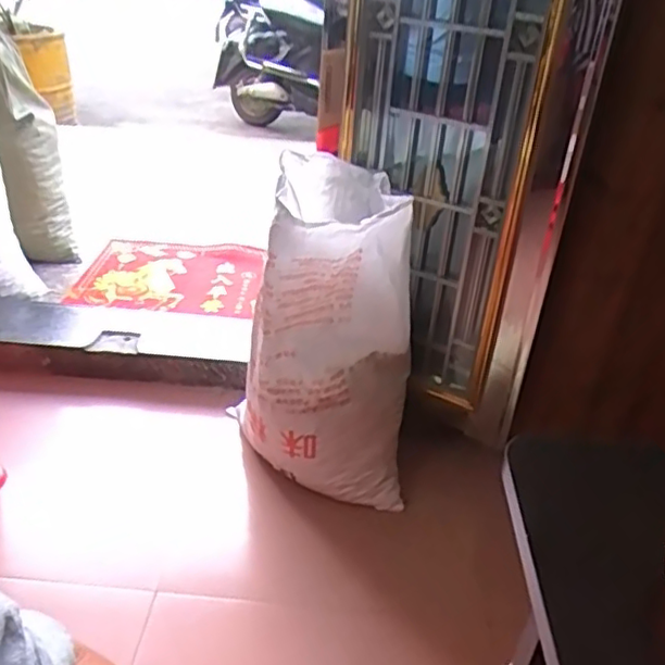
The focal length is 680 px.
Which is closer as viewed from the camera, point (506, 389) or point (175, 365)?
point (506, 389)

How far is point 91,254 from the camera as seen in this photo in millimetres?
2216

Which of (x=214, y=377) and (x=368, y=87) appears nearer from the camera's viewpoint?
(x=368, y=87)

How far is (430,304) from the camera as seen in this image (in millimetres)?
1415

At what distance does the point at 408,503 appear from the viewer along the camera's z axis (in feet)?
4.771

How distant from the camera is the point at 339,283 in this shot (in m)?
1.158

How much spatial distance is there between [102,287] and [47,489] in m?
0.617

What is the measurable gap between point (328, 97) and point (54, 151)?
0.826 metres

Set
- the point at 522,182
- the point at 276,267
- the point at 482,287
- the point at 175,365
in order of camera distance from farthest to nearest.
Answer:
the point at 175,365 > the point at 482,287 > the point at 522,182 > the point at 276,267

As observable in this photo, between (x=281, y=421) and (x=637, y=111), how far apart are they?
2.752 feet

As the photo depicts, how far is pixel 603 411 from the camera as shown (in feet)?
4.595

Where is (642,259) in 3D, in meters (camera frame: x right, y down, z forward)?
(0.595, -0.141, 1.295)

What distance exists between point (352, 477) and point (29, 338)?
0.873 m

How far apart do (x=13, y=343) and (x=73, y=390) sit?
17.8 centimetres

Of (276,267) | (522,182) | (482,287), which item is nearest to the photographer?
(276,267)

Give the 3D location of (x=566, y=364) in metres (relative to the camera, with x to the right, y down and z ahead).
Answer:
(0.486, 0.067, 1.403)

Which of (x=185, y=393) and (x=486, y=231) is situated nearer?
(x=486, y=231)

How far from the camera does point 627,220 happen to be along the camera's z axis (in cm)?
126.8

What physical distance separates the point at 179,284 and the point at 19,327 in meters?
0.552

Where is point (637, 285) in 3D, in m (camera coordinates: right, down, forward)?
(0.593, -0.092, 1.315)

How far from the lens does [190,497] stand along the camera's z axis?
175.9cm

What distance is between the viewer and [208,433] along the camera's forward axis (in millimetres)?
1695

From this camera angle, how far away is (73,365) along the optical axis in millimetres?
1652
